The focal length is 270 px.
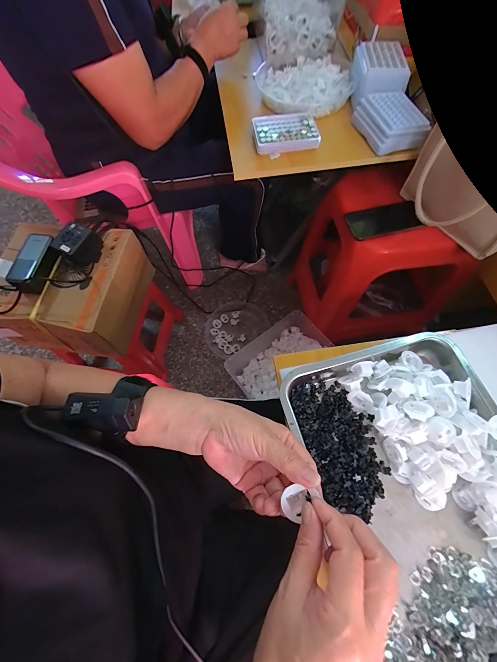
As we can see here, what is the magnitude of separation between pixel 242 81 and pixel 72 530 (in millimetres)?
1052

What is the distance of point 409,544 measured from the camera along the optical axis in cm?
32.7

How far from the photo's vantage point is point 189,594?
32.9cm

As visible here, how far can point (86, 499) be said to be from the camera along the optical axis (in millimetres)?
206

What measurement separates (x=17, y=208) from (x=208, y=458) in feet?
2.732

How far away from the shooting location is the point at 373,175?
0.643m

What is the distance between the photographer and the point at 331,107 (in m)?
0.654

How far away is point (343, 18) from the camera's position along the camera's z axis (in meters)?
0.731

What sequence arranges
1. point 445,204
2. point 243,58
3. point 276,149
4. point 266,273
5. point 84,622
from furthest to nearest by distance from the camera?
point 266,273
point 243,58
point 276,149
point 445,204
point 84,622

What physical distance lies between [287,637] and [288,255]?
1.041 meters

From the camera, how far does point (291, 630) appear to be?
17.5 centimetres

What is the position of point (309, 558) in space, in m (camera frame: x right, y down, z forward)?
(0.045, 0.168, 0.198)

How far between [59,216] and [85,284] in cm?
32.0

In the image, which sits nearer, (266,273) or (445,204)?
(445,204)

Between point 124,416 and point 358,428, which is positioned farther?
point 358,428

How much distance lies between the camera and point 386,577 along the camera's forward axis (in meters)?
0.180

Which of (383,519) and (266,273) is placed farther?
(266,273)

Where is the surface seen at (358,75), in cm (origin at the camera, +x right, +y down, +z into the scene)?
(26.1, -60.5, 63.5)

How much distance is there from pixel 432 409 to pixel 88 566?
38.5cm

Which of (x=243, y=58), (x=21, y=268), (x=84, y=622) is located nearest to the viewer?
(x=84, y=622)

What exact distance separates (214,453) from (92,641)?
0.466 feet

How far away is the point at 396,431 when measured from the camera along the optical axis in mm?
352

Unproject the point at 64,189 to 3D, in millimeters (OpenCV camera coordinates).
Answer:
(-501, -385, 729)
